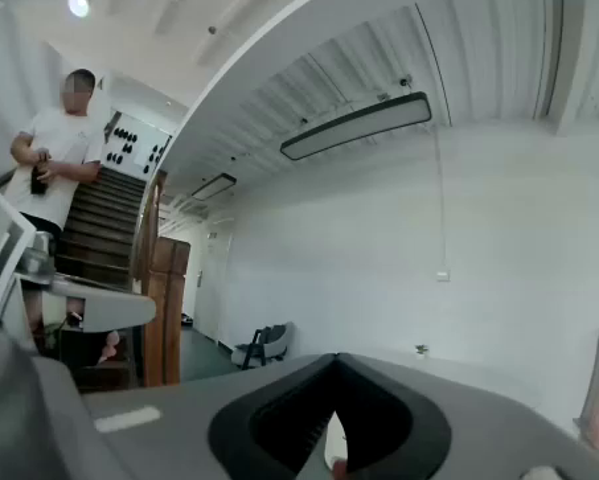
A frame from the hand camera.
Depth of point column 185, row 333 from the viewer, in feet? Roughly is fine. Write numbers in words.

Ten feet.

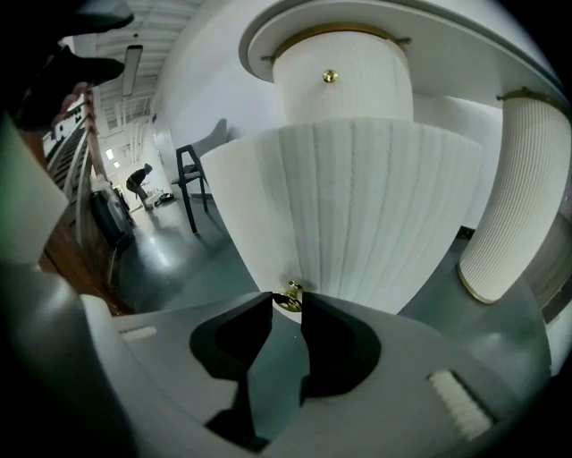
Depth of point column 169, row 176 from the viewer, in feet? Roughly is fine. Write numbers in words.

Seven feet.

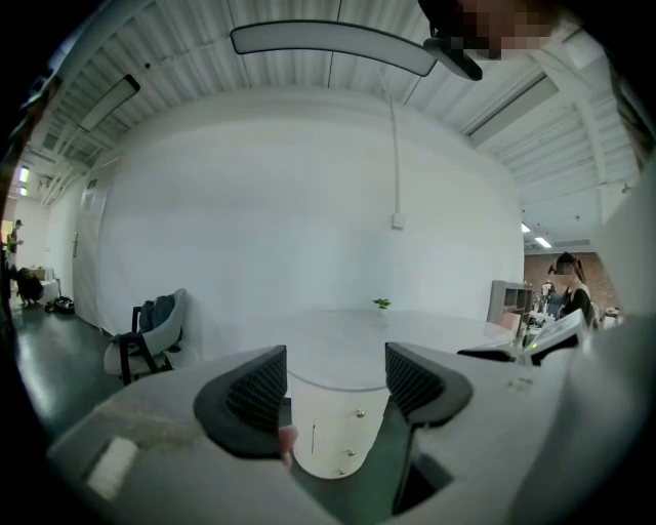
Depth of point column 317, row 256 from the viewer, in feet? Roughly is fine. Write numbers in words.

Three feet.

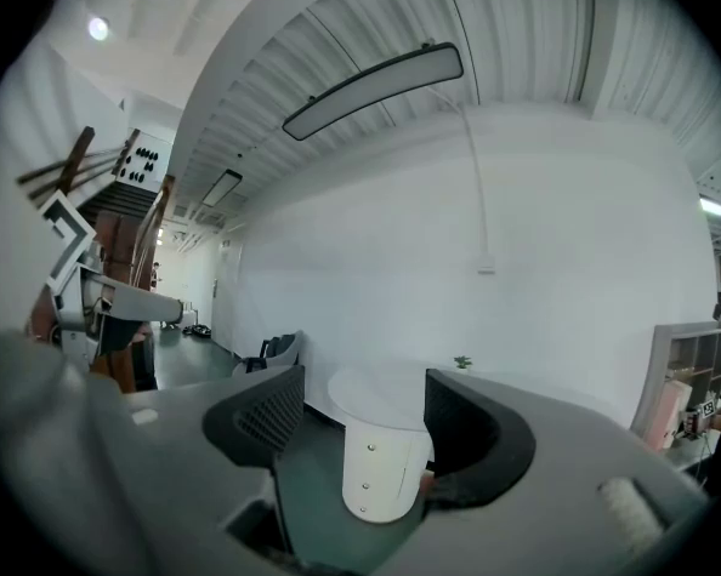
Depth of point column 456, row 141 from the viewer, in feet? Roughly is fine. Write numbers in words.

Three feet.

